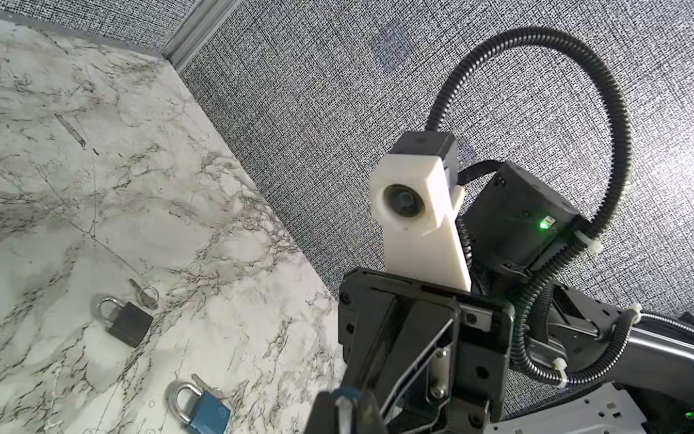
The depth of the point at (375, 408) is 8 centimeters.
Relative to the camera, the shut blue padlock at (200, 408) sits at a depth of 33 centimeters.
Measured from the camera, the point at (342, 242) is 74 centimeters away.
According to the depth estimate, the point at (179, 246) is 43 centimeters from the camera.
